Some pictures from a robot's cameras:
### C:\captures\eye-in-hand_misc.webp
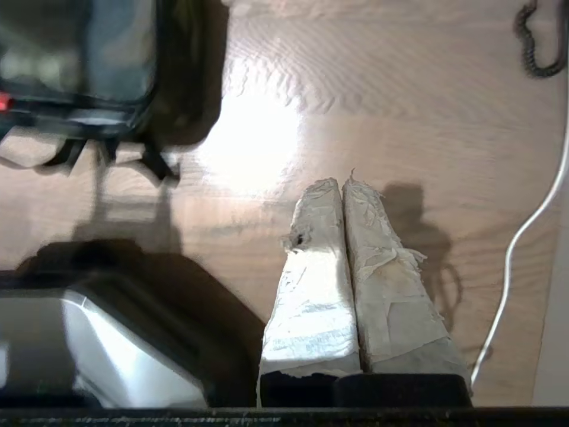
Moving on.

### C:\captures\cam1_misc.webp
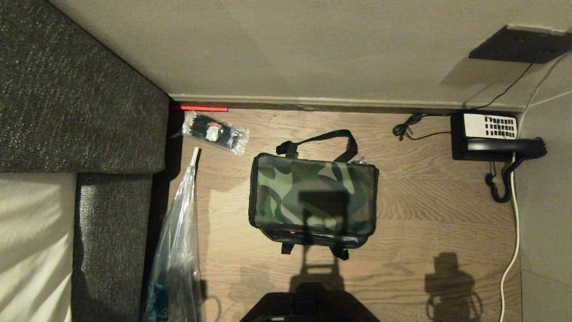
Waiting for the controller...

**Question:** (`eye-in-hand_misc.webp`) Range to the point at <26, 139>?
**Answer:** around 60.8 cm

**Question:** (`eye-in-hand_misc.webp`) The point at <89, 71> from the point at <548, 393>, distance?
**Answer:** around 78.1 cm

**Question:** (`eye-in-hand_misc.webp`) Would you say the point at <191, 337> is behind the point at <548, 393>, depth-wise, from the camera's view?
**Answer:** no

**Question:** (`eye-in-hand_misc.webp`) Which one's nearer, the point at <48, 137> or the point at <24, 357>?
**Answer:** the point at <24, 357>

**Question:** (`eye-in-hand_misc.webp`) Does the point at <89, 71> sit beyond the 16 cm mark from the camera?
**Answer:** yes

